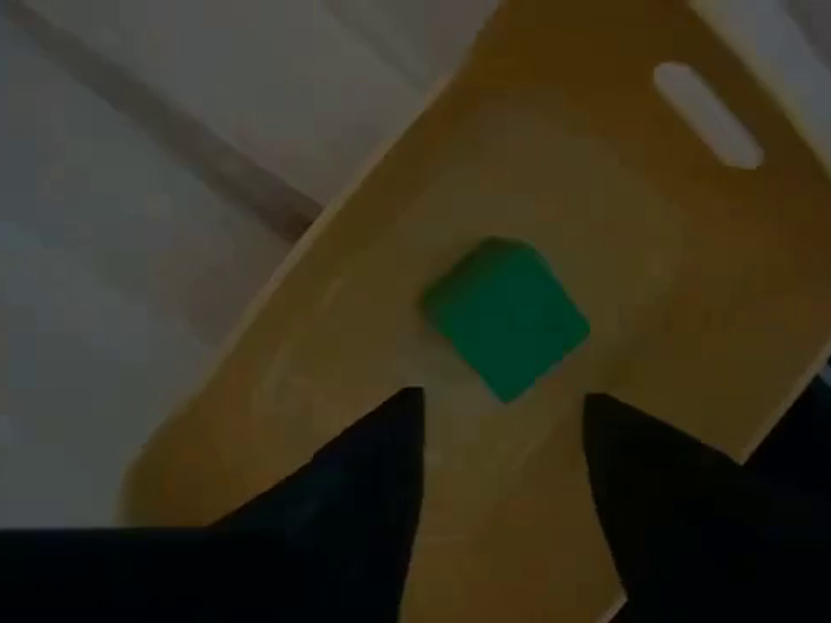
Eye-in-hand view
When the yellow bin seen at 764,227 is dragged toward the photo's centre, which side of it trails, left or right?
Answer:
Right.
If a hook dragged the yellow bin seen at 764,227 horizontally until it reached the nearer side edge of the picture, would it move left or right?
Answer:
Right.
